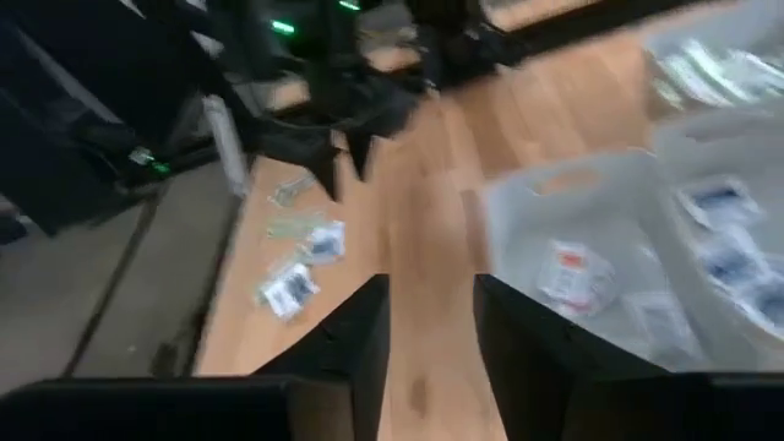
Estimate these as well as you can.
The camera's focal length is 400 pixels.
(1) Should the hand be moved left or right to match up with the small white packet near (x=717, y=201)?
Solution: right
(2) what's the forward distance to the small white packet near (x=717, y=201) from the fingertips along the gripper's pointing direction
Give it in mm. Number only.
Solution: 236
